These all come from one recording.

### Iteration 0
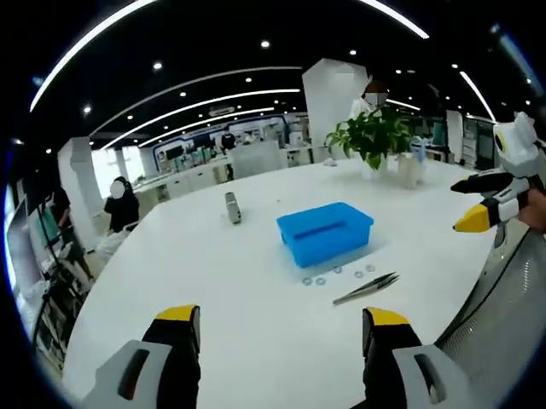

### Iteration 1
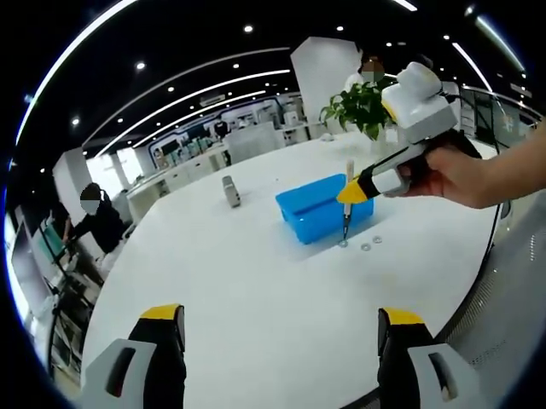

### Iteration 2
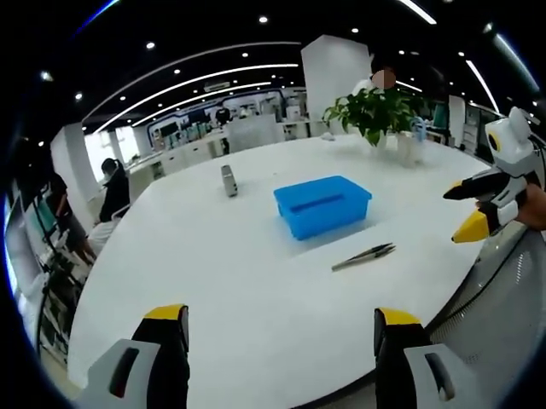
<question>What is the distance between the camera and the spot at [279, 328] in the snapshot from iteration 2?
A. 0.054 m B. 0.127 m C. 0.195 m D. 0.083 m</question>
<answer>C</answer>
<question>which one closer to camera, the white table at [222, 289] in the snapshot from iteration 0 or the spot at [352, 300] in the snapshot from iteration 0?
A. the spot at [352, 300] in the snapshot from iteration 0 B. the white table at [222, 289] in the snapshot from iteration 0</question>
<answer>A</answer>
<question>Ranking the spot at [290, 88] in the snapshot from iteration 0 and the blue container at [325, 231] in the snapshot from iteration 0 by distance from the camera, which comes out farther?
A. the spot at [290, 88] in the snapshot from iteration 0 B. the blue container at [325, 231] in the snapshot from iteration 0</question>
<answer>A</answer>
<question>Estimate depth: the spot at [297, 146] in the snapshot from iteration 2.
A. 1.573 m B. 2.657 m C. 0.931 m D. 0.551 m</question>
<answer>C</answer>
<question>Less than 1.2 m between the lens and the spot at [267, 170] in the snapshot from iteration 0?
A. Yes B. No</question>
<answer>B</answer>
